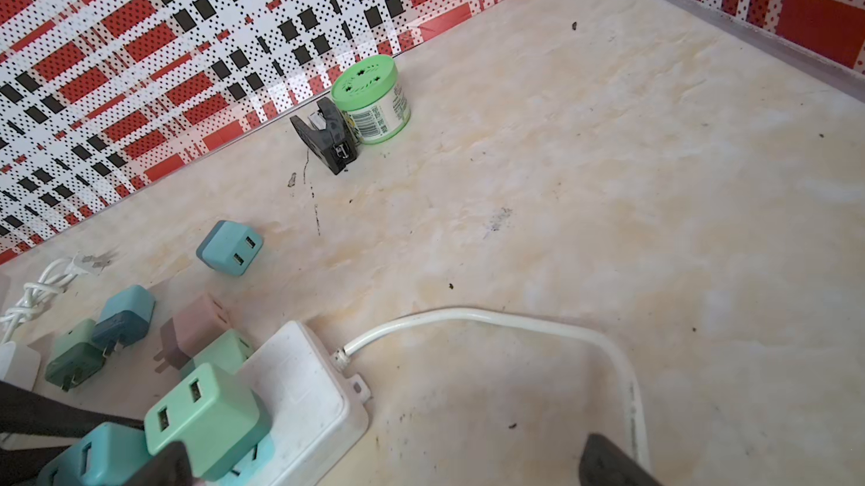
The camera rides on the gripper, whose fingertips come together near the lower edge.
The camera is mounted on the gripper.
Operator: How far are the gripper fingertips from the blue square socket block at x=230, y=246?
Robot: 11.3 in.
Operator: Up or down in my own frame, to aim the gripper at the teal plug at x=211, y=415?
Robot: Down.
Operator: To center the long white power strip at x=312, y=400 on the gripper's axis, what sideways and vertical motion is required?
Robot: Left: 1.4 in; down: 3.2 in.
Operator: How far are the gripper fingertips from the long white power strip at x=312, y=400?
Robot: 5.0 in.
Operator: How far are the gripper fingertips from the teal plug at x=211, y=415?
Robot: 4.8 in.
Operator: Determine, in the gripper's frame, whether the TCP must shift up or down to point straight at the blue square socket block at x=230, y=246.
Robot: Down.
